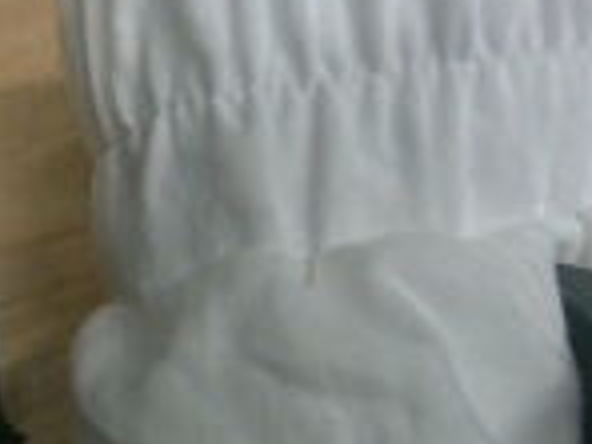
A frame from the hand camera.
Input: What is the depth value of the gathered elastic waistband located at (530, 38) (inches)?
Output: Around 4.3 inches.
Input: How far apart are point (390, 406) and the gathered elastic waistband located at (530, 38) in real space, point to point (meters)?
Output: ~0.054 meters
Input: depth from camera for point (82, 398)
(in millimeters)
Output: Somewhere near 81 millimeters.
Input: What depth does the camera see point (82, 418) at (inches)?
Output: About 3.2 inches from the camera.
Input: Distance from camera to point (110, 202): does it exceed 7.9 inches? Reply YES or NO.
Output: NO
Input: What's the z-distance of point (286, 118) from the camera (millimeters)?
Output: Roughly 98 millimeters.
